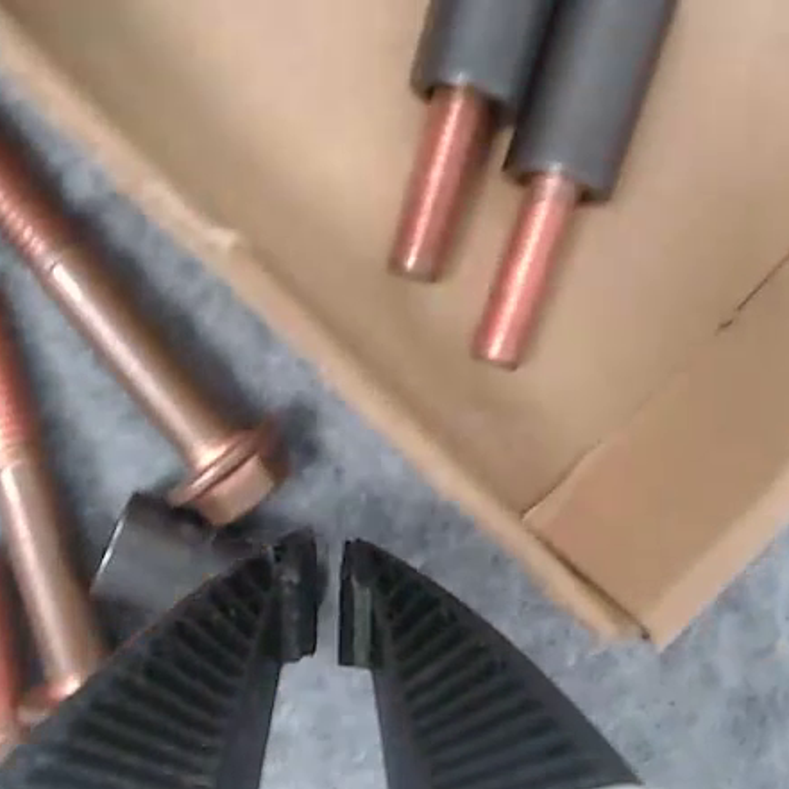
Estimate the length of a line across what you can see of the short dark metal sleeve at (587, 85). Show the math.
True size ≈ 1.7 cm
Endpoints: (541, 70), (641, 104)
Size in the image = √((641 - 541)² + (104 - 70)²) = 106 px
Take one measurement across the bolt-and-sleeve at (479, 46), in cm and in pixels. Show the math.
True size ≈ 1.8 cm
Endpoints: (422, 34), (536, 59)
Size in the image = √((536 - 422)² + (59 - 34)²) = 117 px
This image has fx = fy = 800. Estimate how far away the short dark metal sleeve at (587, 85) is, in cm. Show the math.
Depth = focal length · true size / size in the image = 800 · 1.7 / 106 = 12.8 cm
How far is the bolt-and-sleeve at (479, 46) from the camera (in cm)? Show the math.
Depth = focal length · true size / size in the image = 800 · 1.8 / 117 = 12.3 cm
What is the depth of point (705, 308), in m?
0.152
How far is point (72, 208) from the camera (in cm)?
12.9
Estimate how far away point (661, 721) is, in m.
0.165
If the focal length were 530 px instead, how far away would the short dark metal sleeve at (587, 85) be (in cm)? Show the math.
Depth = focal length · true size / size in the image = 530 · 1.7 / 106 = 8.5 cm
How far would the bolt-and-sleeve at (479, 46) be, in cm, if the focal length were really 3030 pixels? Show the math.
Depth = focal length · true size / size in the image = 3030 · 1.8 / 117 = 46.6 cm
